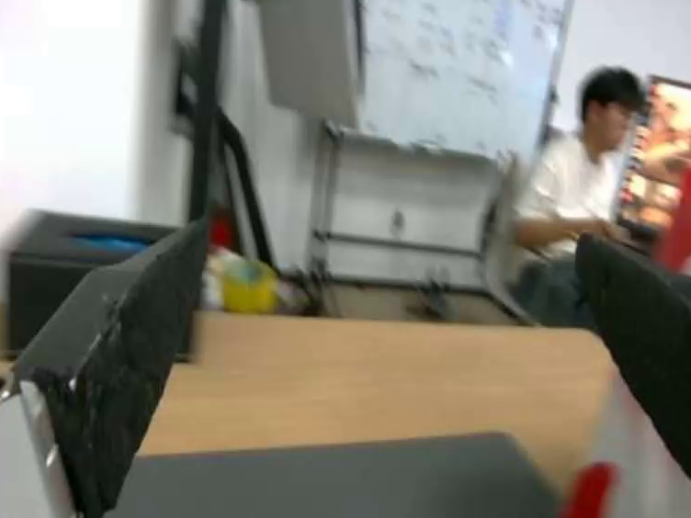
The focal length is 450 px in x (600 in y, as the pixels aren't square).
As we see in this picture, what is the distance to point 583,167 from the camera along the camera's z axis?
2024 mm

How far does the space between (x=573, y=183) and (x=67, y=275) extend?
2056 millimetres

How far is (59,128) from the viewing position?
0.548 metres

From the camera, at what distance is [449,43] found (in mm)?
2871

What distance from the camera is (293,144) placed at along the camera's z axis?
283.0 centimetres

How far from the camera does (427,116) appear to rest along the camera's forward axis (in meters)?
2.966

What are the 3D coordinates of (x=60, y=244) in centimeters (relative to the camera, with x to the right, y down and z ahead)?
(-31.0, -1.2, 49.0)

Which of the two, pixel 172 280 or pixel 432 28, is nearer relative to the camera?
pixel 172 280

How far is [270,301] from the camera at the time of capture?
1.024 metres

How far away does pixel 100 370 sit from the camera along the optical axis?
0.077m

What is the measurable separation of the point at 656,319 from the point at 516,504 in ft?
1.362

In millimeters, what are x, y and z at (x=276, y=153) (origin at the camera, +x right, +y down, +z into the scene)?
(-433, -499, 2816)

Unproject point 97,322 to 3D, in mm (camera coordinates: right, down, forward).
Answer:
(-44, 8, 81)

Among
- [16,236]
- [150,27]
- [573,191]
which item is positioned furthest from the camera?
[573,191]

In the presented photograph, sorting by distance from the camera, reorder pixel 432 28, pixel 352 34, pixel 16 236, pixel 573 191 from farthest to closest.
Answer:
pixel 432 28 > pixel 573 191 > pixel 352 34 > pixel 16 236

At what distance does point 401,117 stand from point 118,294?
2.942 meters

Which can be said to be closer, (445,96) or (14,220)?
(14,220)

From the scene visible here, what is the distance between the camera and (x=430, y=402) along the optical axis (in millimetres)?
575

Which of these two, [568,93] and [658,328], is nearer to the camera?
[658,328]

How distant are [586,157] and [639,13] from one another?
1861 millimetres

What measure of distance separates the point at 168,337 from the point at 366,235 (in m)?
3.104

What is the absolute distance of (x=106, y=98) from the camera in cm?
55.9

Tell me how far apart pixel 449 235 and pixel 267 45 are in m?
2.030
